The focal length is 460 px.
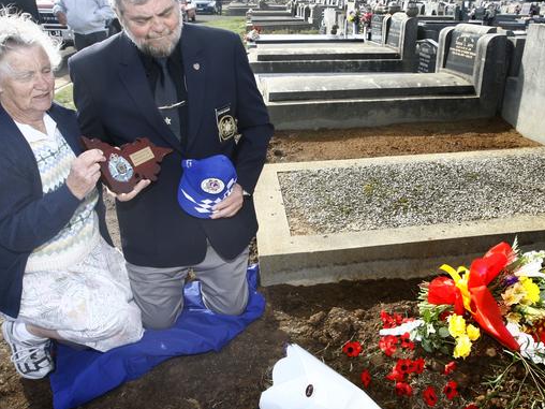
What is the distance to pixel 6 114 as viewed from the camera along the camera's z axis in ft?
6.91

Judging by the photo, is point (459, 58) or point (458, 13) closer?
point (459, 58)

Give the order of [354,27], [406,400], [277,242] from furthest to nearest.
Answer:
[354,27], [277,242], [406,400]

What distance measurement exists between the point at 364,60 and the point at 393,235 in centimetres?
715

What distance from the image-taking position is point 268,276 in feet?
10.0

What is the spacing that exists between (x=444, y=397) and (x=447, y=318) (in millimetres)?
365

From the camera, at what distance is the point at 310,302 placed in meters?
2.95

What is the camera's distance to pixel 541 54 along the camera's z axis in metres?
5.93

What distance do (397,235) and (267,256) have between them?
90 centimetres

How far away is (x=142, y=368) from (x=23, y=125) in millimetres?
1410

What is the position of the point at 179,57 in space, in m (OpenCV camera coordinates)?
(-0.48, -0.76, 2.33)

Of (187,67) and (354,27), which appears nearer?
(187,67)

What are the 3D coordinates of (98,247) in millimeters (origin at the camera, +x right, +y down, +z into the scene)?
(-994, 244, 2594)

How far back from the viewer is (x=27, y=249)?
211 centimetres

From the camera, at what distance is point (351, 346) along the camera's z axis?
92.1 inches

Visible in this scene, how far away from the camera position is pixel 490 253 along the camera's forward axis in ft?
7.55

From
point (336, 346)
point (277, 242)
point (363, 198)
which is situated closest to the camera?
point (336, 346)

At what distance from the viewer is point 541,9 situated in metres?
23.0

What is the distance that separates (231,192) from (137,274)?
2.55 ft

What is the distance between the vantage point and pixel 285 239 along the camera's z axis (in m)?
3.14

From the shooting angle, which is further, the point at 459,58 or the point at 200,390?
the point at 459,58

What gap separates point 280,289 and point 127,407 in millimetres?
1183

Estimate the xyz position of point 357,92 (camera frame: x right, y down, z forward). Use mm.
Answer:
(1261, -1654, 6752)
